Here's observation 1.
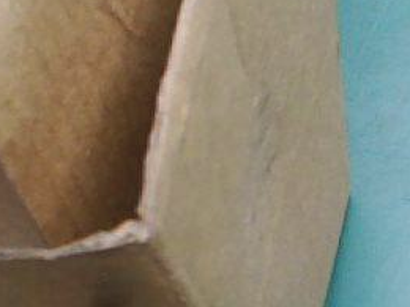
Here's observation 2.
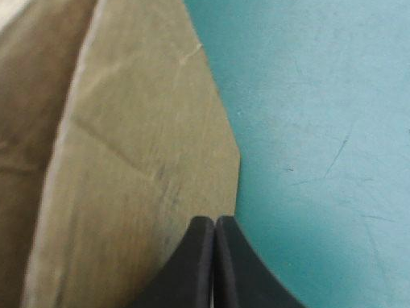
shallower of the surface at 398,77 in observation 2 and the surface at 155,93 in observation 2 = the surface at 155,93 in observation 2
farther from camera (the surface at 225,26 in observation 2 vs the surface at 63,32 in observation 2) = the surface at 225,26 in observation 2
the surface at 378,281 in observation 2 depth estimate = 224 millimetres
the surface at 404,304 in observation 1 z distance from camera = 278 millimetres
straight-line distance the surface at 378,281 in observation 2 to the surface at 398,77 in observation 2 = 120 millimetres
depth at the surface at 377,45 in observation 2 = 244 millimetres
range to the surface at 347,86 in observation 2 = 245 millimetres
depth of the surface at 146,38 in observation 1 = 133 millimetres
